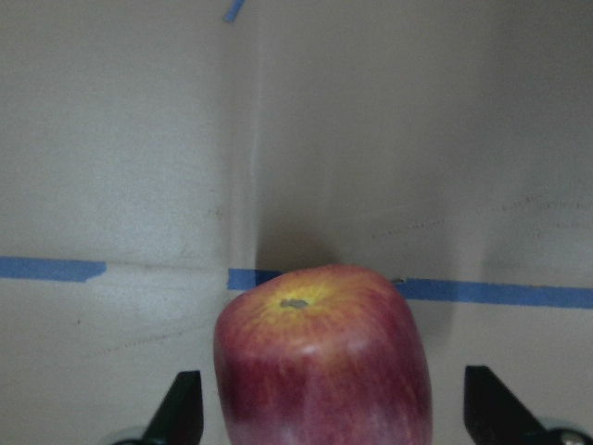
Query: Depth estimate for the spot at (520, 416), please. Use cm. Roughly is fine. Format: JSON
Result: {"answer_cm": 11}
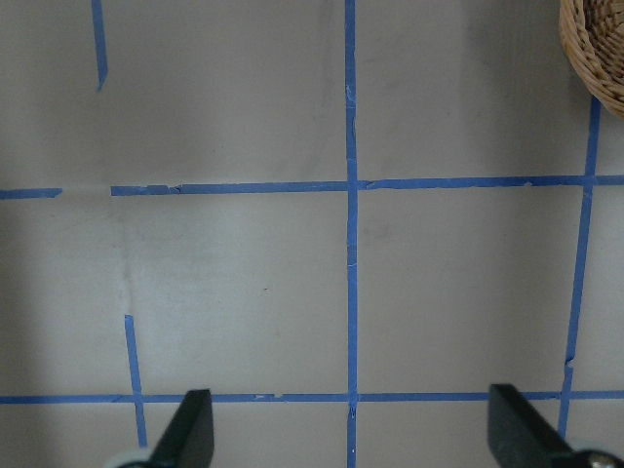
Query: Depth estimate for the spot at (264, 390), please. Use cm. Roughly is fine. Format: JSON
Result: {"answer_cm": 51}
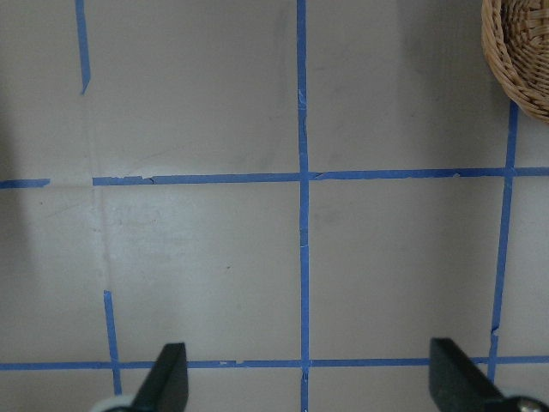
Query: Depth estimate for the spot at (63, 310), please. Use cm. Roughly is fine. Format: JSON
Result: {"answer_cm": 50}
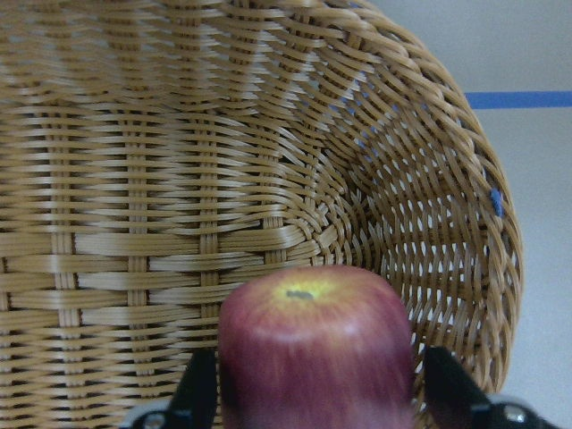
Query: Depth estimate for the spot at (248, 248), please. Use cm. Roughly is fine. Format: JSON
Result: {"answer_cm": 21}
